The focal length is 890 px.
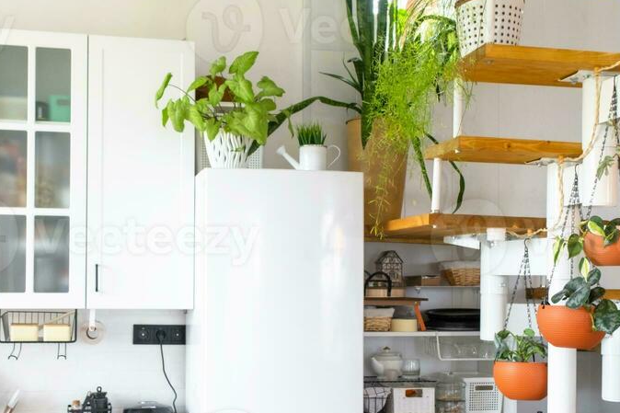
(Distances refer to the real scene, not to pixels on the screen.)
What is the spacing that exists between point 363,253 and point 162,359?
3.08ft

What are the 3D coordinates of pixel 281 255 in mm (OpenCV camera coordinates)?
(-100, 174, 3121)

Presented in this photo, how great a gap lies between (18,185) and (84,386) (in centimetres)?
87

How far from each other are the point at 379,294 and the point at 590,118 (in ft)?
4.25

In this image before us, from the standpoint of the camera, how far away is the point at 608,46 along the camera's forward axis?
4.33 metres

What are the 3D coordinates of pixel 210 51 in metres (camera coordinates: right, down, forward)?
(-0.42, -0.65, 3.78)

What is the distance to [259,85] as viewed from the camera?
126 inches

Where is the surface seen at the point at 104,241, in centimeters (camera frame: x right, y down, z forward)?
(-77, 13, 329)

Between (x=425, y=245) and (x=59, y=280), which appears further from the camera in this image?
(x=425, y=245)

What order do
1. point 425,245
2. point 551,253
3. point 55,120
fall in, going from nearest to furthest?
point 551,253 < point 55,120 < point 425,245

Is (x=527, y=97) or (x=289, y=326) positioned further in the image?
(x=527, y=97)

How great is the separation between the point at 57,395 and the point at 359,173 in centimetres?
151

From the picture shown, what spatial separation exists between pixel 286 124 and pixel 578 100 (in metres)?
1.42

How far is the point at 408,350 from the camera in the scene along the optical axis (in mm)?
3897

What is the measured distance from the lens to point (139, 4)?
3707mm

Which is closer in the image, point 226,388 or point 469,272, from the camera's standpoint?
point 226,388

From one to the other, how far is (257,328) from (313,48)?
137cm

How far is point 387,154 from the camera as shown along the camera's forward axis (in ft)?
11.9

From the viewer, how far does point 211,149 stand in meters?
3.25

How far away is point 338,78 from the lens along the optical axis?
151 inches

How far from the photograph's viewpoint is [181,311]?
11.8 ft

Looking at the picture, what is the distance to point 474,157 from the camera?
9.39ft

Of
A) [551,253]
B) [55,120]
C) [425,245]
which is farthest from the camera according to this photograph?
[425,245]
